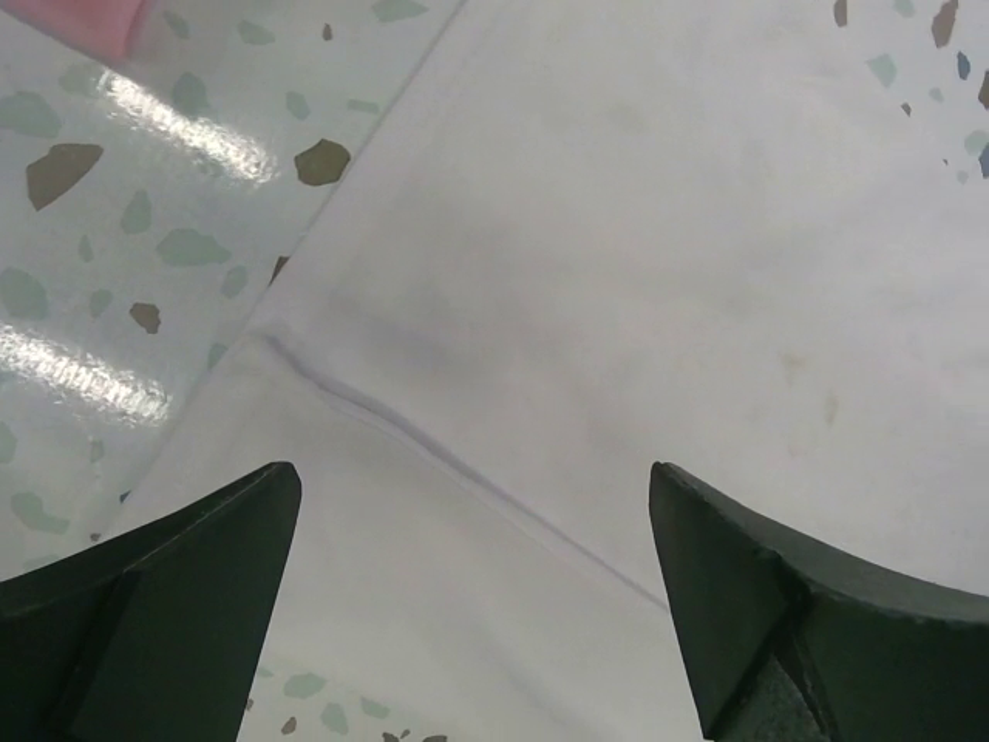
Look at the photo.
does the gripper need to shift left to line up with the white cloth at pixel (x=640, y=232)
no
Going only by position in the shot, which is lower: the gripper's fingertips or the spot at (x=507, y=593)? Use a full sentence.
In the shot, the spot at (x=507, y=593) appears lower than the gripper's fingertips.
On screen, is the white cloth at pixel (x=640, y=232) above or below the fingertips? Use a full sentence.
In the image, the white cloth at pixel (x=640, y=232) is above the fingertips.
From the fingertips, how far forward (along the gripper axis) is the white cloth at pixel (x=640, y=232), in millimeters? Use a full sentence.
Measured along the approach axis, the fingertips are short of the white cloth at pixel (x=640, y=232) by 124 mm.
